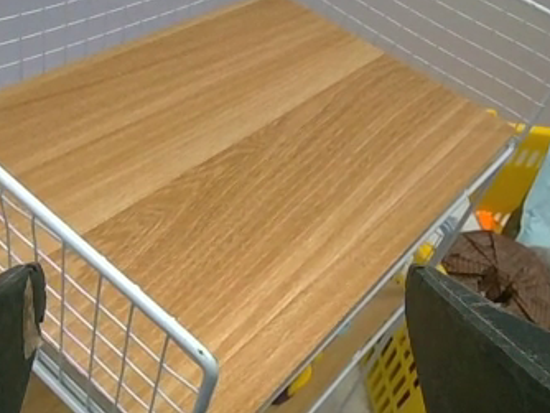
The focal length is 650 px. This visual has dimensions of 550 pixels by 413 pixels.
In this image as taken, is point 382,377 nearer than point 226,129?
No

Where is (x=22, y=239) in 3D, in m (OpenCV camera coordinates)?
(-0.092, 0.012, 0.231)

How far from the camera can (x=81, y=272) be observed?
232mm

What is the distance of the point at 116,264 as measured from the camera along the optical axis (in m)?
0.242

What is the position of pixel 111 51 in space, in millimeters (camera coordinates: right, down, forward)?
(-88, -83, 342)

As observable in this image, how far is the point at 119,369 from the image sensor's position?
0.686 ft

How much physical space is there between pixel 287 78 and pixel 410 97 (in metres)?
0.075

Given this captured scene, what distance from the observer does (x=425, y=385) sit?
13.5 centimetres

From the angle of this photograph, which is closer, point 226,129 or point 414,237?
point 414,237

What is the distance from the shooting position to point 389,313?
1.579 feet

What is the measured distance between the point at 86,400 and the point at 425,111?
0.253 m

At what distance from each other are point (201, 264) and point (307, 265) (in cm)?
4.4

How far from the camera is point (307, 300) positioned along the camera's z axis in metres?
0.253

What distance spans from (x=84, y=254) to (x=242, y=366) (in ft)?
0.281

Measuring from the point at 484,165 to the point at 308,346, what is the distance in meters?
0.173

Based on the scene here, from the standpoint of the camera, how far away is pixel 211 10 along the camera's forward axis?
1.310 ft

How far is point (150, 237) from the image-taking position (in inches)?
10.06

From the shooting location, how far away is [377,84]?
38.4 centimetres

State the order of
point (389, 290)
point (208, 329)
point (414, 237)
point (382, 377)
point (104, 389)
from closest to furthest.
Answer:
point (104, 389) → point (208, 329) → point (414, 237) → point (389, 290) → point (382, 377)

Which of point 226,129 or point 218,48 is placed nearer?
point 226,129

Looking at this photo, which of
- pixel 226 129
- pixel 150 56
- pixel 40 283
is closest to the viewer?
pixel 40 283

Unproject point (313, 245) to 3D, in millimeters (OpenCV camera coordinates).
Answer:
(16, 17, 275)

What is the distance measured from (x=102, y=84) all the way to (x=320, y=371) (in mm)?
233
